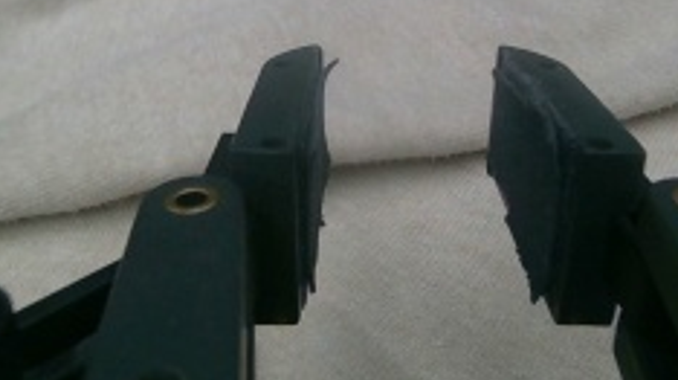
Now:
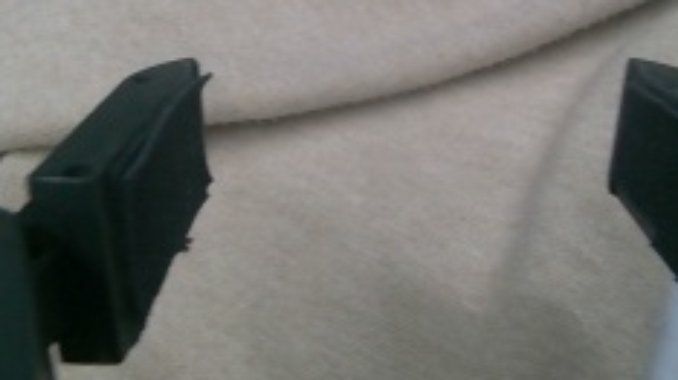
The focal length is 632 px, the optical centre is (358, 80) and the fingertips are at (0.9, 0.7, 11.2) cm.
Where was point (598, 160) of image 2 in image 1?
out of view
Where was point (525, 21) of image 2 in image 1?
out of view
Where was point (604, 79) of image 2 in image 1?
out of view
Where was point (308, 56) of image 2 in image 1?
[473, 94]
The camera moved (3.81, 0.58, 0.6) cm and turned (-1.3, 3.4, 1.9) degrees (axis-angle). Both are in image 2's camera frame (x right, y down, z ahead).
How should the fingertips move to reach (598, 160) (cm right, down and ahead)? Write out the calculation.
In image 1: out of view, so can't triangulate
Depth by eye ≈ 13.6 cm
Right of the camera = (x − centre x) × depth / focal length = (598 − 358) × 13.6 / 632 = 5.2 cm
Down from the camera = (y − centre y) × depth / focal length = (160 − 80) × 13.6 / 632 = 1.7 cm
From the fingertips = (right, down, depth) − fingertips = (5.2, 1.7, 13.6) − (0.9, 0.7, 11.2) = (4.3, 1.0, 2.4) cm
Between the fingers? no
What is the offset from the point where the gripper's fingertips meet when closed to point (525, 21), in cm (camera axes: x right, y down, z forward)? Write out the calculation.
In image 1: out of view, so can't triangulate
Depth by eye ≈ 18.6 cm
Right of the camera = (x − centre x) × depth / focal length = (525 − 358) × 18.6 / 632 = 4.9 cm
Down from the camera = (y − centre y) × depth / focal length = (21 − 80) × 18.6 / 632 = -1.7 cm
From the fingertips = (right, down, depth) − fingertips = (4.9, -1.7, 18.6) − (0.9, 0.7, 11.2) = (4.0, -2.4, 7.4) cm
Between the fingers? no
